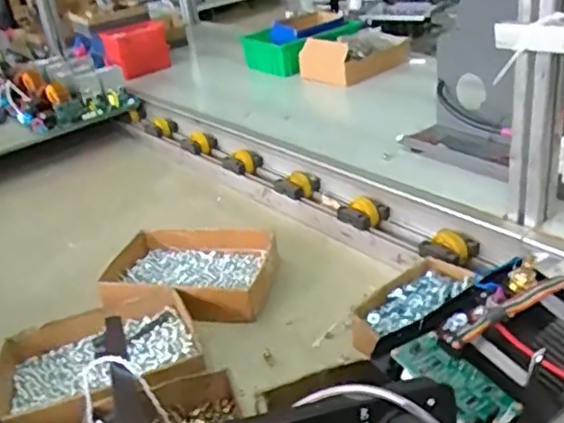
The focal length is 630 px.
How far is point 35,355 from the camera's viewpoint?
2.413 feet

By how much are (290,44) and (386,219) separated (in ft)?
2.07

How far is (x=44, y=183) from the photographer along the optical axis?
1.28 metres

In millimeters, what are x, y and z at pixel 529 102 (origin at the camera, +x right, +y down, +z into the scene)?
(258, -114, 668)

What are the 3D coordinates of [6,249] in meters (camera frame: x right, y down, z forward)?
(-0.530, 0.073, 1.210)

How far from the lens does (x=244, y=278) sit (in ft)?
2.73

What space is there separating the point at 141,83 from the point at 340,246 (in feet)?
2.75

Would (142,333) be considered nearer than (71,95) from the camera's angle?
Yes

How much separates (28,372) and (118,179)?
26.60 inches

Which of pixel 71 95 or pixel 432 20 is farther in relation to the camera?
pixel 432 20

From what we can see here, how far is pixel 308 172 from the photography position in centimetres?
97.9

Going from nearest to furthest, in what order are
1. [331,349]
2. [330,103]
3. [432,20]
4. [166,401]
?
1. [166,401]
2. [331,349]
3. [330,103]
4. [432,20]

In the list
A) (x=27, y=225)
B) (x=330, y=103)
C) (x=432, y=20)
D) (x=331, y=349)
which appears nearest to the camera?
(x=331, y=349)

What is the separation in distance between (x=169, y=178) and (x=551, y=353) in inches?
37.36

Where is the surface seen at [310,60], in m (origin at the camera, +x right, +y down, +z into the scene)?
(0.060, -0.316, 1.330)

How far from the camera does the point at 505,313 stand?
55.6 cm

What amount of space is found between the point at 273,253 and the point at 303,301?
0.08m

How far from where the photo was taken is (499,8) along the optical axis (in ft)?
2.83

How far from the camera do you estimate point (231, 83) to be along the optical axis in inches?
75.72

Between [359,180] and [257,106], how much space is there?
557 millimetres

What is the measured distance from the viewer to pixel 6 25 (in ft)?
6.06

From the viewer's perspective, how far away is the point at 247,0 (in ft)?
7.87

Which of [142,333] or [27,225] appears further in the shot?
[27,225]
